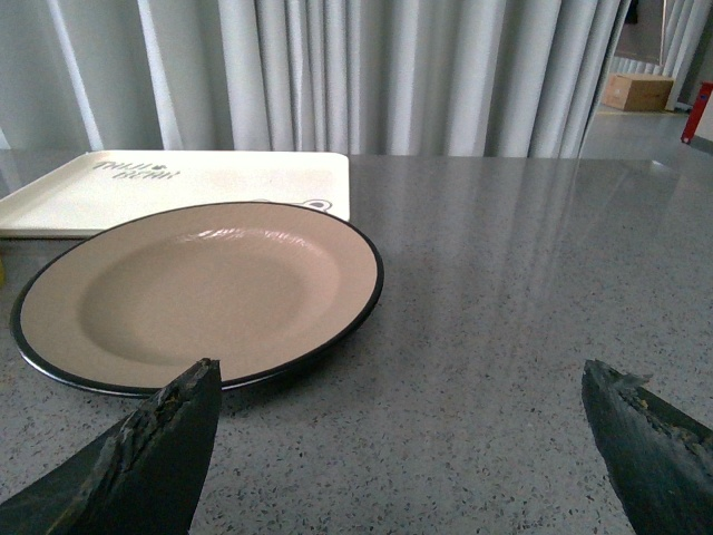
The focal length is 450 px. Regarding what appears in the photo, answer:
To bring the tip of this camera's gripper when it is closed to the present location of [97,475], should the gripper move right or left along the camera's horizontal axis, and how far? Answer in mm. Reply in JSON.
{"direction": "left", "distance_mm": 46}

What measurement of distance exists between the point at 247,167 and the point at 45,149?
36.7 cm

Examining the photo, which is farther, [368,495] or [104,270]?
[104,270]

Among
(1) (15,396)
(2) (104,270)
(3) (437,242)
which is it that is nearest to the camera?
(1) (15,396)

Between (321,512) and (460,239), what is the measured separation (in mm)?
318

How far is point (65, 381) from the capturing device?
0.669 feet

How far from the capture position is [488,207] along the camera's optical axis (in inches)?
20.97

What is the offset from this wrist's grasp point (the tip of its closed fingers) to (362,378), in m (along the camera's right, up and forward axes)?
(-0.004, -0.044, 0.179)

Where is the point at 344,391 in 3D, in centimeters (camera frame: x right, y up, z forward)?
(-0.8, -7.2, 26.9)

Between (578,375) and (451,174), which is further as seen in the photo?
(451,174)

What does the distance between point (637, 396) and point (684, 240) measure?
48.1 cm

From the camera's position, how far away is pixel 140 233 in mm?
350

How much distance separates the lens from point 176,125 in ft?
2.228

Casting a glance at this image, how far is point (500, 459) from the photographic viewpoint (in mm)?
229

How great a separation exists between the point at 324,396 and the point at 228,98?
22.77 inches

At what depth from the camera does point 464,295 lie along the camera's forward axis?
365 mm

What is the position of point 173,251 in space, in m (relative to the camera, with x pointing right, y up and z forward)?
(-0.148, 0.018, 0.356)

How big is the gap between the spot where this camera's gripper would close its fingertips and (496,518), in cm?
14.7

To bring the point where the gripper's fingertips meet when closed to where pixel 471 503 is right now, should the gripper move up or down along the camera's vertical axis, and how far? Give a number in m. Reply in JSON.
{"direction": "down", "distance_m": 0.086}

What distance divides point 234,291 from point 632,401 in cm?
28.6

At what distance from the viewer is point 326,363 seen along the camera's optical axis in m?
0.290

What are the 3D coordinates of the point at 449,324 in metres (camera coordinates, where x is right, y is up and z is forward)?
(0.068, -0.038, 0.330)

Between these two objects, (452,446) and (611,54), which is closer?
(452,446)

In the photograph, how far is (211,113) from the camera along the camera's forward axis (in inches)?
28.04

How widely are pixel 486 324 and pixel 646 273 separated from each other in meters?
0.186

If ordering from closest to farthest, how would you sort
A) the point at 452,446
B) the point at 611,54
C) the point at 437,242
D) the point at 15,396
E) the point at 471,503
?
the point at 471,503
the point at 452,446
the point at 15,396
the point at 437,242
the point at 611,54

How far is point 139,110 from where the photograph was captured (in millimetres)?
712
